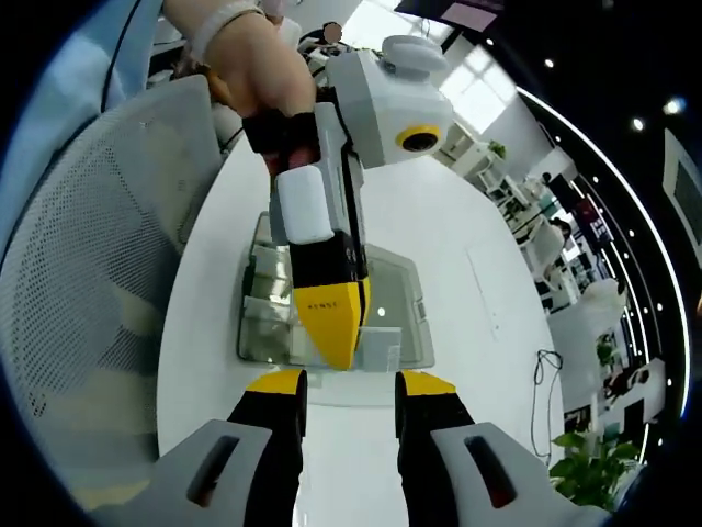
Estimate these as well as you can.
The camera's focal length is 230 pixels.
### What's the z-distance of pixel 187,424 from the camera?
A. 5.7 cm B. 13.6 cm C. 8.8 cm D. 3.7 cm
B.

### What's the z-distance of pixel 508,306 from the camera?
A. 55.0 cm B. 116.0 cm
A.

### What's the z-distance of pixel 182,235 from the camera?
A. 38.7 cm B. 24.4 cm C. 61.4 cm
B.

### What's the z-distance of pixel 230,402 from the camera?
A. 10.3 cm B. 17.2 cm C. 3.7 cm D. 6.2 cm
B.

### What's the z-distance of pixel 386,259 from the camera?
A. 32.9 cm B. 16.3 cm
A.

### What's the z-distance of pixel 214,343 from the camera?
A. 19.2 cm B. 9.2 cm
A.

